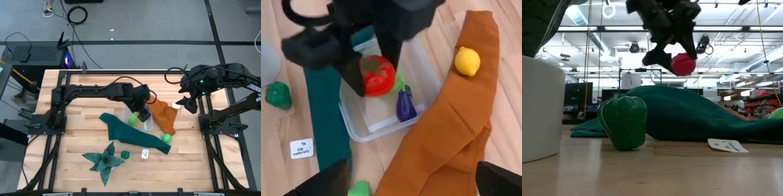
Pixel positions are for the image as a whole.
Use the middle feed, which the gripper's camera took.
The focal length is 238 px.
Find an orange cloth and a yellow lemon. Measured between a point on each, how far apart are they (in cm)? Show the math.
Orange cloth: at (449, 136), depth: about 38.0 cm
Yellow lemon: at (467, 60), depth: about 42.4 cm
Gap across the image: about 14.2 cm
Depth gap = 42.4 - 38.0 = 4.4 cm
Straight-line distance = sqrt(gap across the image^2 + depth gap^2) = sqrt(14.2^2 + 4.4^2) = 14.9 cm
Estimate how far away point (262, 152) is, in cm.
47.9
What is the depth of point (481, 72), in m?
0.437
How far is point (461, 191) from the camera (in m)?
0.403
